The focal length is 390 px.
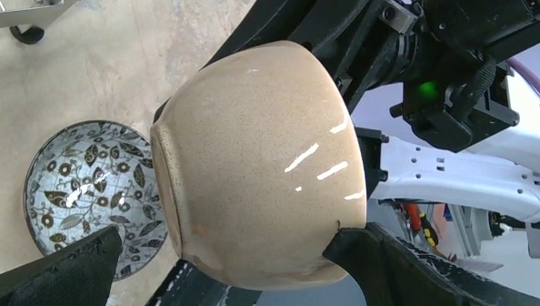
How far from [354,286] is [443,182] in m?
0.317

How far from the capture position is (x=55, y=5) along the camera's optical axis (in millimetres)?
255

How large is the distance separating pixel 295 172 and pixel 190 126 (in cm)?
4.1

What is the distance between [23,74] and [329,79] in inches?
10.45

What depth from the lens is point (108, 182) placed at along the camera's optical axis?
1.075ft

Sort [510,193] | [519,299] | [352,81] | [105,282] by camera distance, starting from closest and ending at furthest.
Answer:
1. [519,299]
2. [105,282]
3. [352,81]
4. [510,193]

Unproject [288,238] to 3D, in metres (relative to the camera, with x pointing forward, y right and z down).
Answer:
(0.137, 0.006, 0.030)

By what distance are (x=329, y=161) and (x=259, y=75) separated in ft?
0.136

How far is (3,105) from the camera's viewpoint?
284mm

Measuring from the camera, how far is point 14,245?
0.273 meters

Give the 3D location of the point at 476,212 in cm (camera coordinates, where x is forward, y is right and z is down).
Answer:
(124.7, 66.1, 19.1)

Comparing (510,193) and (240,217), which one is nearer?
(240,217)

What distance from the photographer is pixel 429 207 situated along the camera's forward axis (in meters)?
1.080

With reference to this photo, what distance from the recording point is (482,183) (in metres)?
0.421

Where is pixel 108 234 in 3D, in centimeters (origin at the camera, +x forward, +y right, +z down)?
(13.3, -5.6, 2.8)

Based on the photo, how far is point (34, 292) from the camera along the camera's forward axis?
0.282 ft

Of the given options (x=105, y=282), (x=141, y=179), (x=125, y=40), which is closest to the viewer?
(x=105, y=282)

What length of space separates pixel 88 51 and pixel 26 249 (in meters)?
0.176

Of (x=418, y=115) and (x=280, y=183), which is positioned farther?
(x=418, y=115)

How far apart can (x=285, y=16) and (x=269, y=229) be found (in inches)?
4.53

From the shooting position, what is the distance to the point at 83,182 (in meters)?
0.316

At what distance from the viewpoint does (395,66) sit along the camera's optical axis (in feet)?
0.810

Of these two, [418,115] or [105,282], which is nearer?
[105,282]
